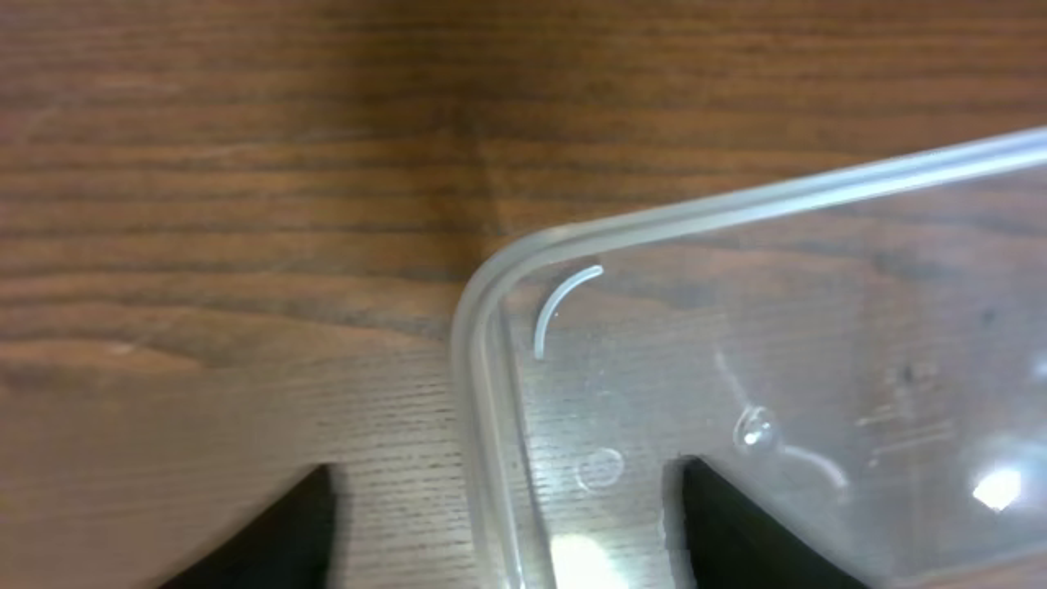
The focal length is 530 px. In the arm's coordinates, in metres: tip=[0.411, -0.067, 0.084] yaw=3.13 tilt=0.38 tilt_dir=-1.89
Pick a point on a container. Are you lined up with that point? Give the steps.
Container: pixel (787, 328)
Spot straight below the gripper: (493, 366)
Error right in the picture ≈ 0.109 m
Error up in the picture ≈ 0.013 m
Picture right, in the arm's axes = (cos(yaw), sin(yaw)) = (cos(3.13), sin(3.13)) = (-1.000, 0.012)
Picture up, in the arm's axes = (-sin(yaw), cos(yaw)) = (-0.012, -1.000)
Move = error right × picture right + error up × picture up = 0.109 × (-1.000, 0.012) + 0.013 × (-0.012, -1.000) = (-0.109, -0.012) m
Goal = tip + move = (0.411, -0.067) + (-0.109, -0.012) = (0.302, -0.079) m
Length of the move = √((-0.109)² + (-0.012)²) = 0.110 m
Lined up (within 0.02 m)? 0.110 ≥ 0.02, so no
